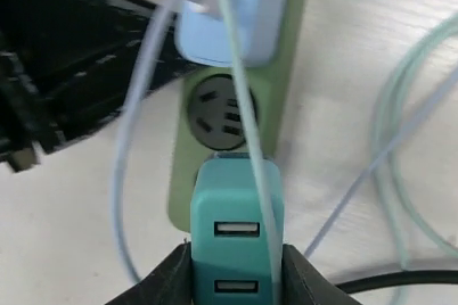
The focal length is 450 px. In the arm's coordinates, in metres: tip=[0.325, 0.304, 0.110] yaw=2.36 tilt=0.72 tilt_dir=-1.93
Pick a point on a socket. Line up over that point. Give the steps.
Socket: at (269, 81)
Where the gripper would land: (237, 255)
Gap right in the image ≈ -0.010 m (as if seen from straight overhead; perspective puts the point's pixel right of the landing spot)
Gap up in the image ≈ 0.059 m
Image right, in the arm's axes = (cos(yaw), sin(yaw)) = (cos(2.36), sin(2.36)) = (-0.710, 0.704)
Image up, in the arm's axes = (-sin(yaw), cos(yaw)) = (-0.704, -0.710)
Move = gap right × image right + gap up × image up = -0.010 × (-0.710, 0.704) + 0.059 × (-0.704, -0.710) = (-0.034, -0.049) m
New position = tip + move = (0.325, 0.304) + (-0.034, -0.049) = (0.291, 0.255) m
Distance to move = √((-0.034)² + (-0.049)²) = 0.060 m
Lined up to begin with (within 0.02 m)? 0.060 ≥ 0.02, so no
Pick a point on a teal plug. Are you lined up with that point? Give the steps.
Teal plug: at (230, 257)
Where the gripper would land: (237, 255)
Gap right in the image ≈ 0.004 m
Gap up in the image ≈ 0.006 m
Image right, in the arm's axes = (cos(yaw), sin(yaw)) = (cos(2.36), sin(2.36)) = (-0.710, 0.704)
Image up, in the arm's axes = (-sin(yaw), cos(yaw)) = (-0.704, -0.710)
Move = gap right × image right + gap up × image up = 0.004 × (-0.710, 0.704) + 0.006 × (-0.704, -0.710) = (-0.007, -0.001) m
New position = tip + move = (0.325, 0.304) + (-0.007, -0.001) = (0.318, 0.303) m
Distance to move = √((-0.007)² + (-0.001)²) = 0.007 m
Lined up (within 0.02 m)? 0.007 < 0.02, so yes
